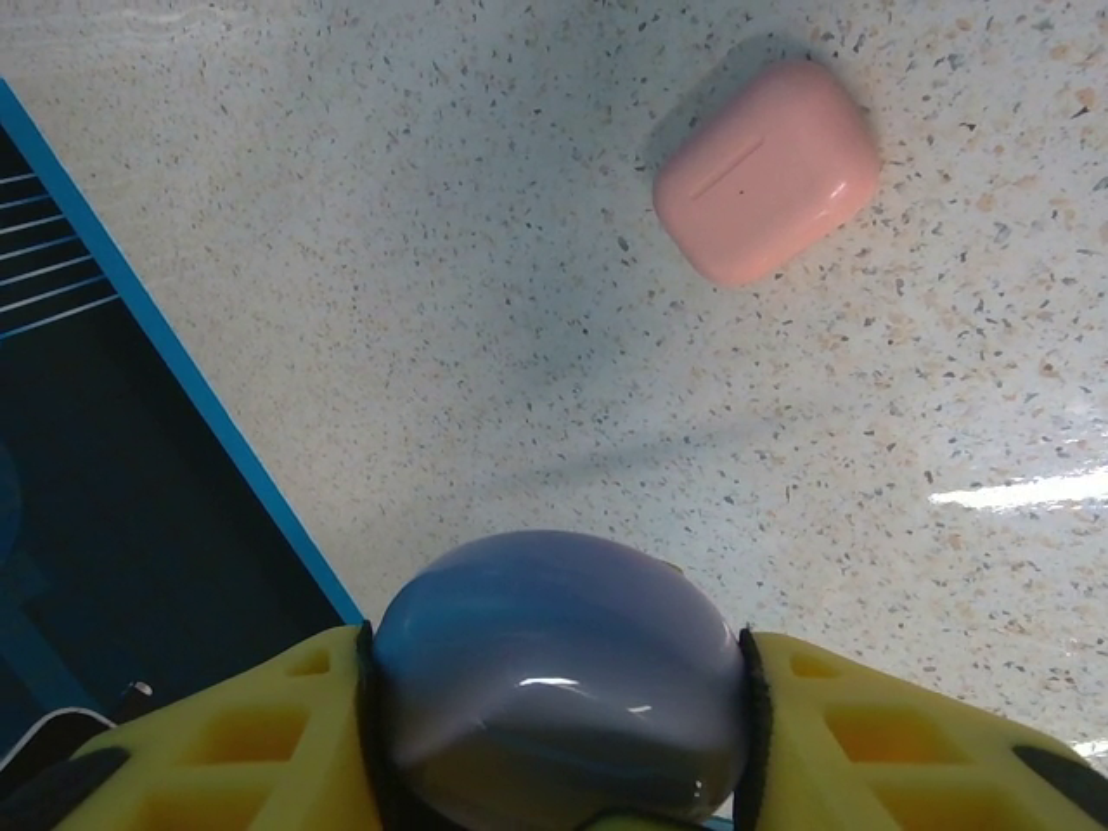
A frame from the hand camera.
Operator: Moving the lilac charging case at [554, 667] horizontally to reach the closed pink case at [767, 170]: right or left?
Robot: right
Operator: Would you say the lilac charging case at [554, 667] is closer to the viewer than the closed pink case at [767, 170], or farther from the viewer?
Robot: closer
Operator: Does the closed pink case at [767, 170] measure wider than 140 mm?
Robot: No.
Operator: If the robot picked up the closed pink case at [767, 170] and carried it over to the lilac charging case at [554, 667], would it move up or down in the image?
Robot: down
